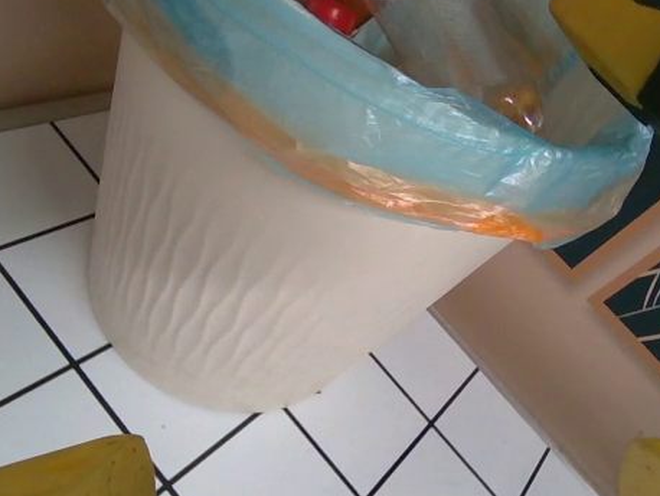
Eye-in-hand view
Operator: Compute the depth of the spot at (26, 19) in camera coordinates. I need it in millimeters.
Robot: approx. 457 millimeters
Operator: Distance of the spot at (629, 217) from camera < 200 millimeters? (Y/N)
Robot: N
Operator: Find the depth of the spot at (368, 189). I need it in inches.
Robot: approx. 8.1 inches
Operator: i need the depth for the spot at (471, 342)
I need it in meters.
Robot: approx. 0.565 meters
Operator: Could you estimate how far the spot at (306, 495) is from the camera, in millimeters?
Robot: approx. 400 millimeters
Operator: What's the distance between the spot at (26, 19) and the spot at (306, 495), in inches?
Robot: approx. 16.3 inches
